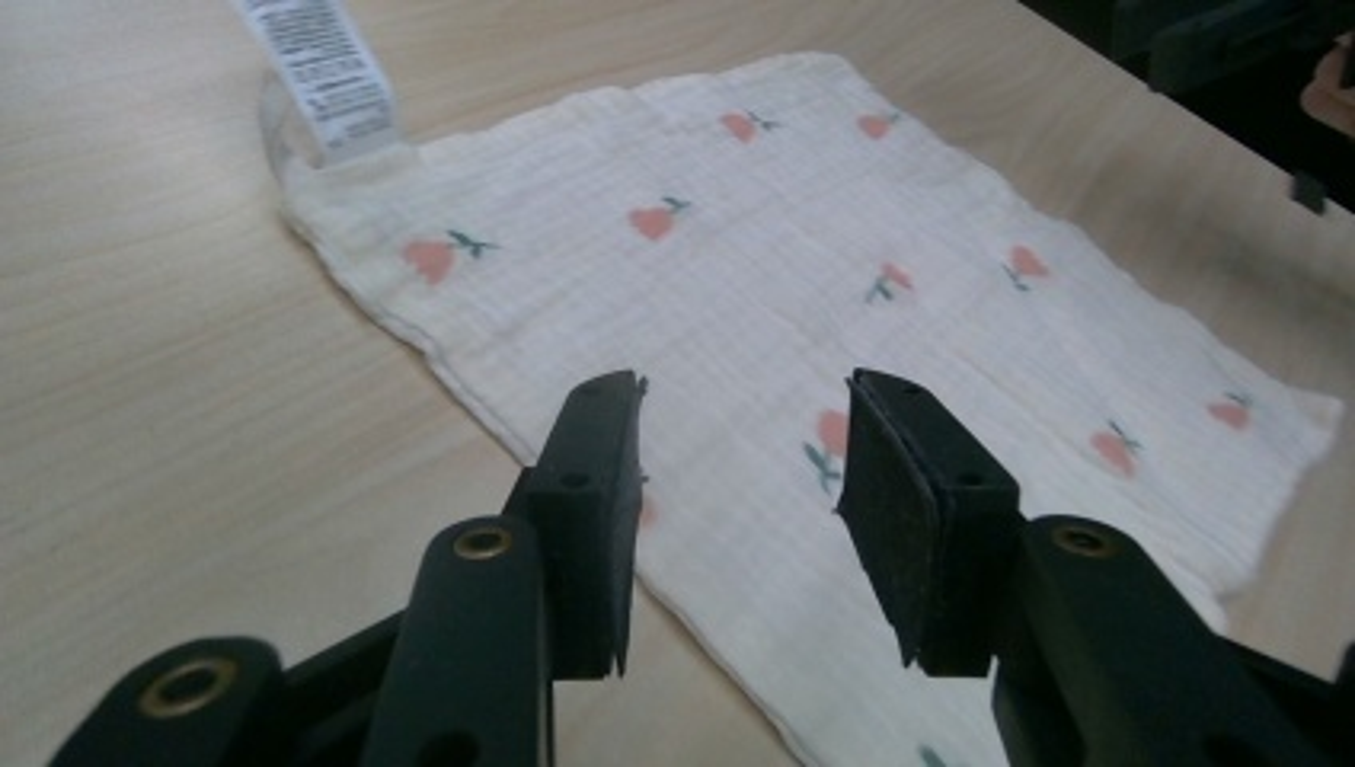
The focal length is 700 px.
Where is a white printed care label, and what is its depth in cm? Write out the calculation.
Position in the image: (308, 36)
Edges: (288, 87), (363, 45)
Apparent size = sqrt((363 - 288)^2 + (87 - 45)^2) = 86 px
Real size ≈ 2.9 cm
Distance = focal length * real size / apparent size = 700 * 2.9 / 86 = 23.6 cm
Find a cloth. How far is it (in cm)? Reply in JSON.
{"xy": [727, 231], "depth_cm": 25.7}
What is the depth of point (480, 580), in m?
0.064
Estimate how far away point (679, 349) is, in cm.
21.7
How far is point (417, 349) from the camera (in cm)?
19.1
